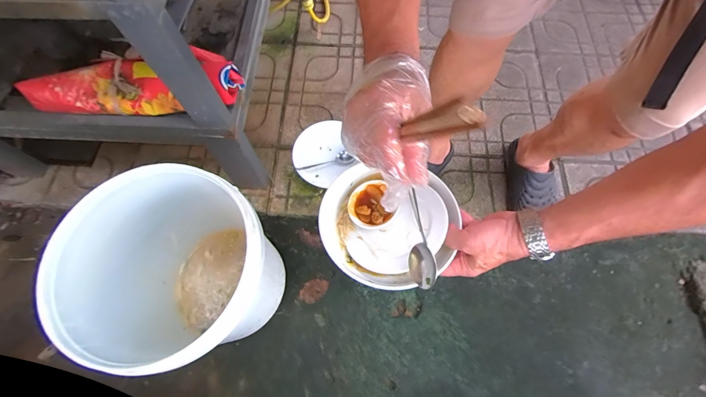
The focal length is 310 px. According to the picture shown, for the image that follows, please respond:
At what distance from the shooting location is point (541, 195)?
2.537ft

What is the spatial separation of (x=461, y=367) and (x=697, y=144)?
61.2 cm

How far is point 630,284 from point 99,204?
3.705 ft

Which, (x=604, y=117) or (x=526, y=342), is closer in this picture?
(x=604, y=117)

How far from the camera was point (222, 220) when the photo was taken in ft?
2.645

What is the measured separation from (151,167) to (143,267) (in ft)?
0.802

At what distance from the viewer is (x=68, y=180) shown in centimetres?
82.4

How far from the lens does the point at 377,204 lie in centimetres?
46.9

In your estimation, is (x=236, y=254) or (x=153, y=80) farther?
(x=236, y=254)

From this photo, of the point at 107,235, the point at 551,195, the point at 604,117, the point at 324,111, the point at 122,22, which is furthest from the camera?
the point at 324,111

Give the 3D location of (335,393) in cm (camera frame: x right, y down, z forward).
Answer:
(-3.8, 42.7, 68.6)

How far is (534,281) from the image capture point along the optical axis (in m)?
0.763

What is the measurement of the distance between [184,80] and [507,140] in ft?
2.702

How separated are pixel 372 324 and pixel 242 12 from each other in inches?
30.68

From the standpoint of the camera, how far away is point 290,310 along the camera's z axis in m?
0.748

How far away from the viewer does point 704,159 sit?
26.8 cm

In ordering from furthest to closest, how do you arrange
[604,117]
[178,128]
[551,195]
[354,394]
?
[551,195]
[354,394]
[178,128]
[604,117]

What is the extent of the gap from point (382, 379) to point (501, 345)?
286 millimetres

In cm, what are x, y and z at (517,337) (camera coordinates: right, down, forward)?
(38.4, 32.6, 73.0)

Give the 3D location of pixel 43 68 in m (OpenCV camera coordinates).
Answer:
(-0.607, -0.255, 0.619)

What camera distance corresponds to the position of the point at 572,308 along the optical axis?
0.756 metres

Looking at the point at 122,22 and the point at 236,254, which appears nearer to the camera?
the point at 122,22

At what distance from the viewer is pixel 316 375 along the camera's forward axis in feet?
2.289
